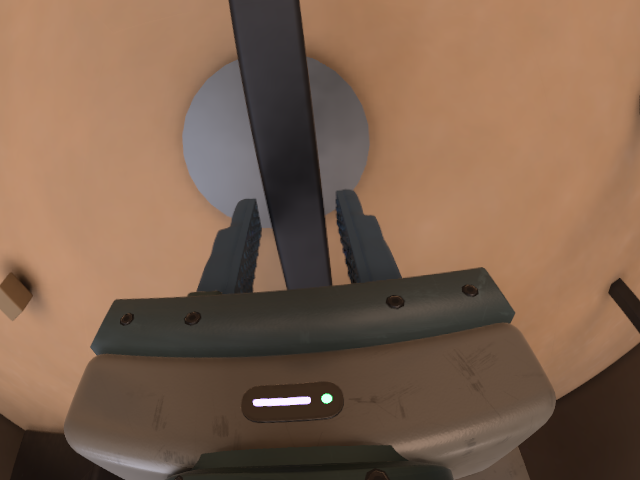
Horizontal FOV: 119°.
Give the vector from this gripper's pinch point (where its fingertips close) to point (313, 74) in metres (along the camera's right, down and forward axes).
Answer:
(0.008, -0.095, 0.023)

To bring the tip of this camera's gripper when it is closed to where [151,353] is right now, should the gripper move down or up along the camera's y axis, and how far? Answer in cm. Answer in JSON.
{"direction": "down", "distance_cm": 4.3}

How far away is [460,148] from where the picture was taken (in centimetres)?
24.0

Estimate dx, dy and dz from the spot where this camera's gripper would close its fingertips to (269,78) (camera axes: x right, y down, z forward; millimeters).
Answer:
(-8, -50, -51)

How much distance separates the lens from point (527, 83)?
0.670 feet

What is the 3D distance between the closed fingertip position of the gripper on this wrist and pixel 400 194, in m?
0.133

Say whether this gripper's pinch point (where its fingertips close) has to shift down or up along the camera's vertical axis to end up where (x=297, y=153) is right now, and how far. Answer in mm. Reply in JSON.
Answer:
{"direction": "up", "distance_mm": 22}

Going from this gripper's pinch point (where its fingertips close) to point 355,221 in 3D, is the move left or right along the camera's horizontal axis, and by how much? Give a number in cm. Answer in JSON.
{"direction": "right", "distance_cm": 2.7}

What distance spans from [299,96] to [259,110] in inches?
0.70

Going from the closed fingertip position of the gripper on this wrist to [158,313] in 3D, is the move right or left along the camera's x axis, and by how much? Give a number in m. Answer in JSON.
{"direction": "left", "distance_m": 0.031}

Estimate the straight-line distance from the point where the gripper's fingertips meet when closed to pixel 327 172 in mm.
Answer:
77

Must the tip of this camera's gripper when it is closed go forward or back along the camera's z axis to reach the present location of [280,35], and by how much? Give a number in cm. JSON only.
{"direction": "back", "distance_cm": 6.2}

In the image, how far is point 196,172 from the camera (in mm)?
219

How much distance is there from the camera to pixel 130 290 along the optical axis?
30.6cm

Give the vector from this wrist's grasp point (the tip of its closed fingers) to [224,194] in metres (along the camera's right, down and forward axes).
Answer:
(-0.063, -0.020, 0.069)

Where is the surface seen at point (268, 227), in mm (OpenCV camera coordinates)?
(-43, -10, 252)

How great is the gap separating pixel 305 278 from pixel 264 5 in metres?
0.140

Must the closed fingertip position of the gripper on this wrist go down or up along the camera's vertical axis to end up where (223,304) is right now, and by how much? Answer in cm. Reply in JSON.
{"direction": "down", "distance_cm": 3.2}

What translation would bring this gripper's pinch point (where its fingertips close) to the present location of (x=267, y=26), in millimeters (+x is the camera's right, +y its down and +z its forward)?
(-8, -67, -64)

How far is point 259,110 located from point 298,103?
17 millimetres
